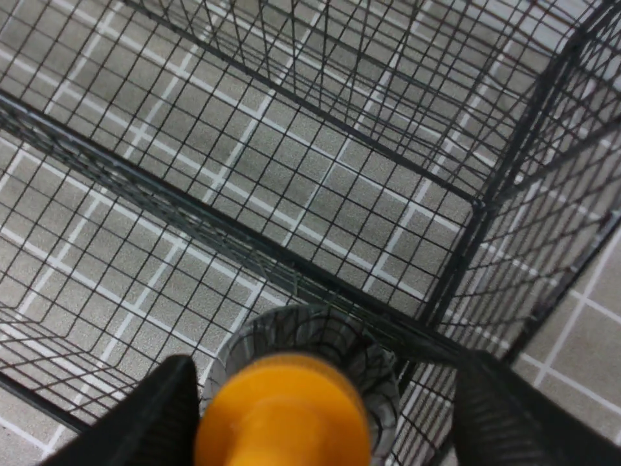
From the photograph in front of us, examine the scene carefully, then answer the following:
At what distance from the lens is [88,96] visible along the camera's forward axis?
1.069 ft

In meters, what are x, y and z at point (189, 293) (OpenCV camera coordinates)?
(-0.064, 0.032, 0.307)

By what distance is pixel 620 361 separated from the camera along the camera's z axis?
0.985ft

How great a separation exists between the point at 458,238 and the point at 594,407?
0.11 meters

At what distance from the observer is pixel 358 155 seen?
319 millimetres

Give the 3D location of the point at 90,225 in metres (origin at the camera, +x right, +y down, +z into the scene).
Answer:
(-0.117, -0.004, 0.313)

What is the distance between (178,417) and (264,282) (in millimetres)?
208

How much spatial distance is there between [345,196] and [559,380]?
0.14 meters

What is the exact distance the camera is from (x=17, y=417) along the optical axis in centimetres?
29.8

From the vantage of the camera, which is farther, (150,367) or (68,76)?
(68,76)

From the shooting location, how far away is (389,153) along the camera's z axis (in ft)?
1.04

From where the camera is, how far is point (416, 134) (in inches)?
12.63

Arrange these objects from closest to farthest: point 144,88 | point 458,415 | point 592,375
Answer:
point 458,415
point 592,375
point 144,88

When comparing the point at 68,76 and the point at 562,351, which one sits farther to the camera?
the point at 68,76

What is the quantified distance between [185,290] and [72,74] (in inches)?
5.39

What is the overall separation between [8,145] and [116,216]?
2.88 inches

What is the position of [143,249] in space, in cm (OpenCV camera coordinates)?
(-8.8, 0.9, 31.1)

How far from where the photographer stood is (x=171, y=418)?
0.10 metres

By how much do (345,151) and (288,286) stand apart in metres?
0.08

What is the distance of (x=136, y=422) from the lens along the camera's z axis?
87 mm

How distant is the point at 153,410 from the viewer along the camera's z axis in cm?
9.1

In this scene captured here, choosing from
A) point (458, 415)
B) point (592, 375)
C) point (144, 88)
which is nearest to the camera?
point (458, 415)

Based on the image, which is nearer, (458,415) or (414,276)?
(458,415)
